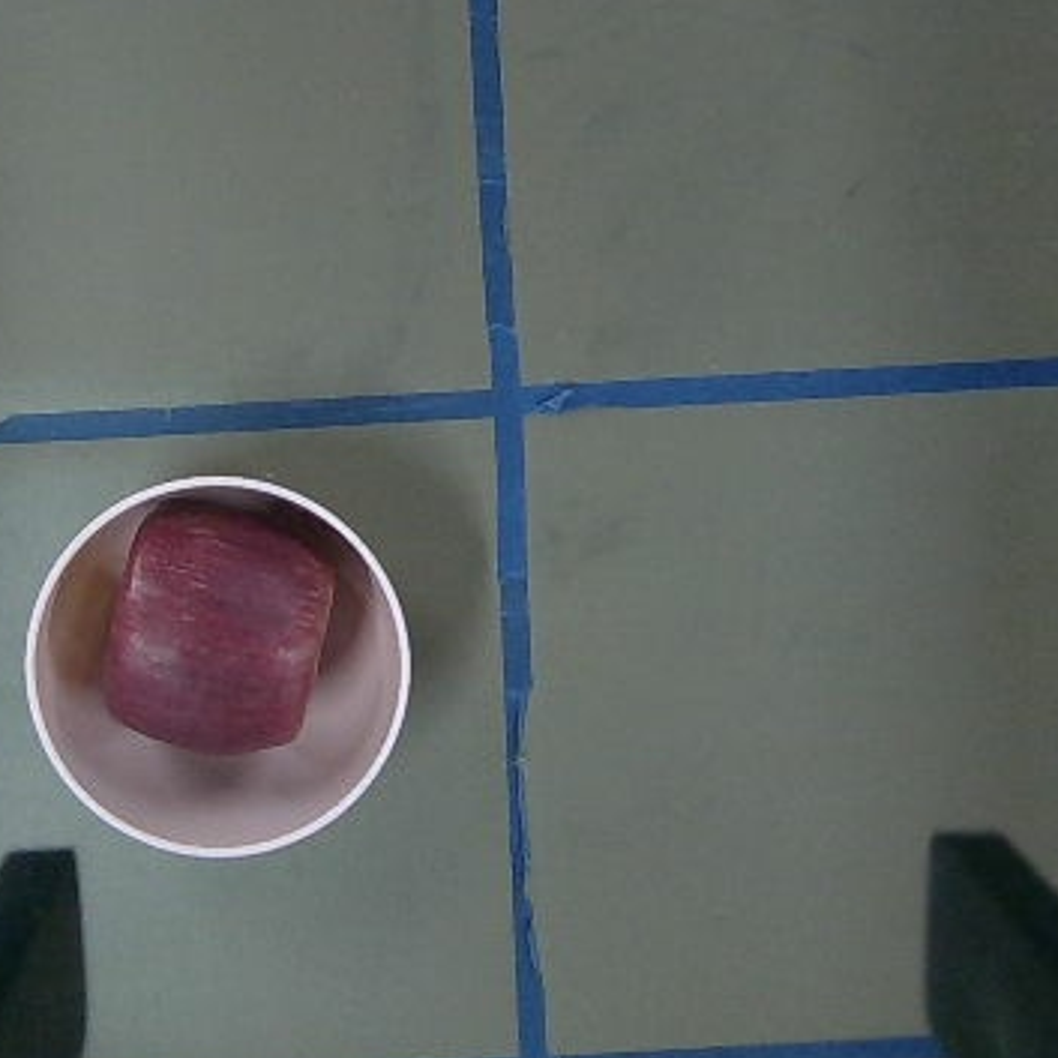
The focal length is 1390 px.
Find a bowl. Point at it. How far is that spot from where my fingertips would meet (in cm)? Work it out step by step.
Where the fingertips would meet: pixel (496, 874), depth ~ 16.0 cm
Bowl: pixel (196, 804), depth ~ 45.7 cm
Forward = object depth - fingertip depth = 45.7 - 16.0 = 29.7 cm
Right of the fingertips ~ -7.6 cm
Down from the fingertips ~ 8.4 cm
Straight-line distance = sqrt(forward**2 + right**2 + down**2) = sqrt(29.7**2 + (-7.6)**2 + 8.4**2) = 31.8 cm
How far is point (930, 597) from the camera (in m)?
0.487
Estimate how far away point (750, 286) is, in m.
0.483
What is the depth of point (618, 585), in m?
0.489
